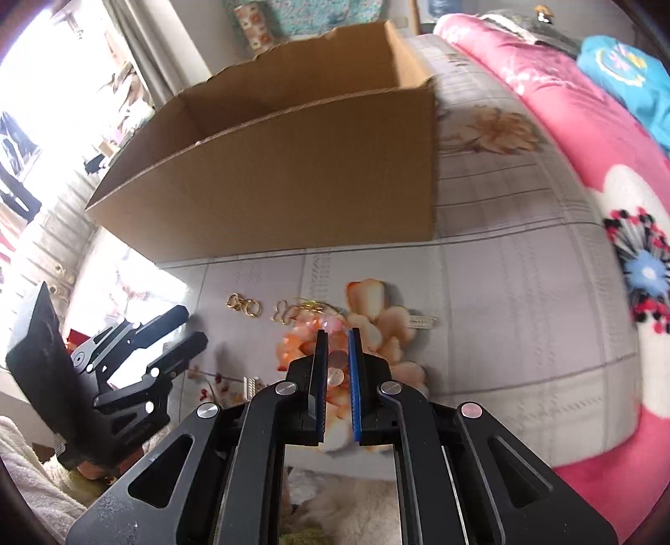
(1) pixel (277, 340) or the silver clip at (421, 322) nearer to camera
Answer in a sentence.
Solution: I'd say the silver clip at (421, 322).
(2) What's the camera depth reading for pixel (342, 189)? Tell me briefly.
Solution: About 16.5 centimeters.
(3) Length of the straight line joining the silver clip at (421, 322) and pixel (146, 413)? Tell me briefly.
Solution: Around 20.0 centimeters, point to point.
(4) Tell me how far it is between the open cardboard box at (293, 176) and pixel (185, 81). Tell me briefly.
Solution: Close to 217.2 centimeters.
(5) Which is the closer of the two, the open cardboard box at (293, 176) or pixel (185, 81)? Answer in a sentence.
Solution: The open cardboard box at (293, 176) is closer.
